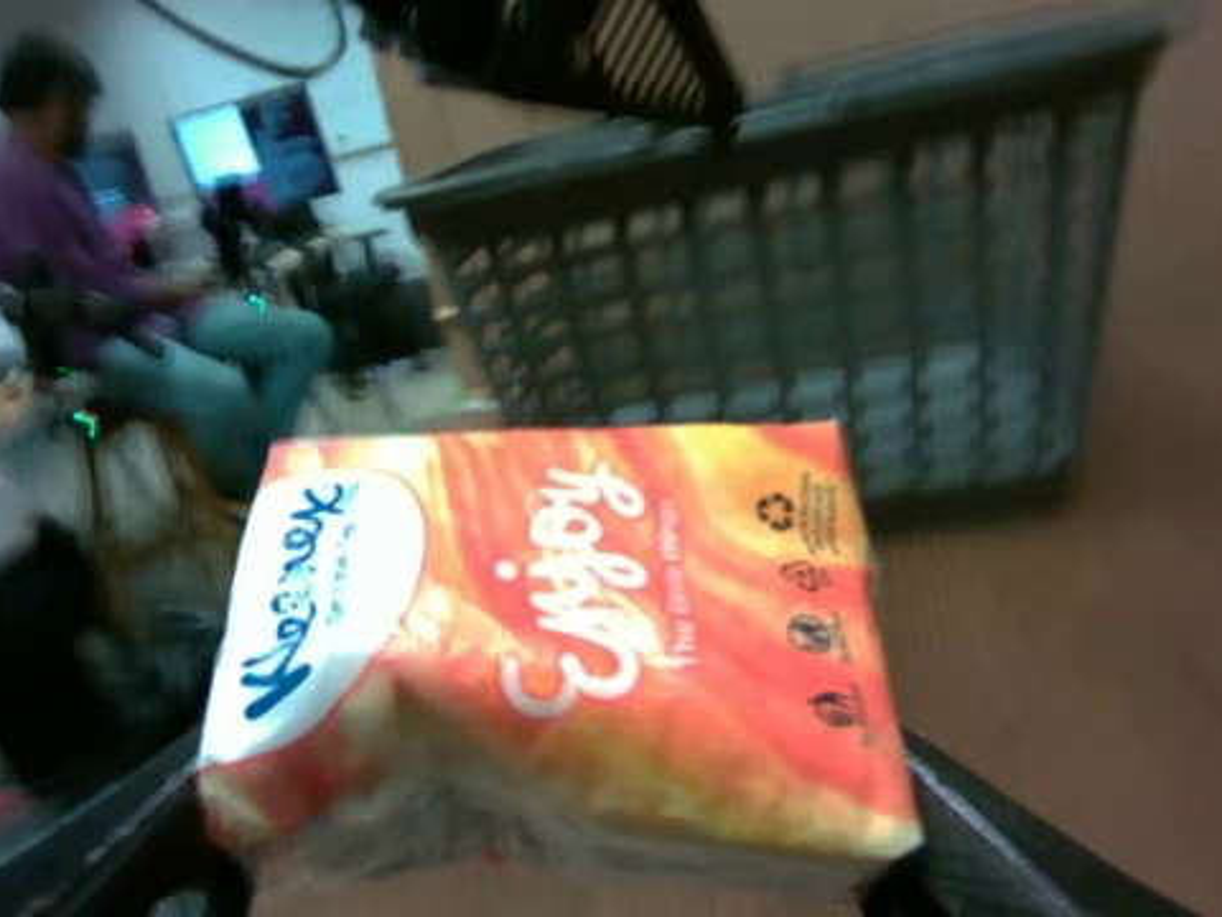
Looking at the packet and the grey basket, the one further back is the grey basket.
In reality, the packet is 4.7 centimeters wide.
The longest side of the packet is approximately 6.7 centimeters.
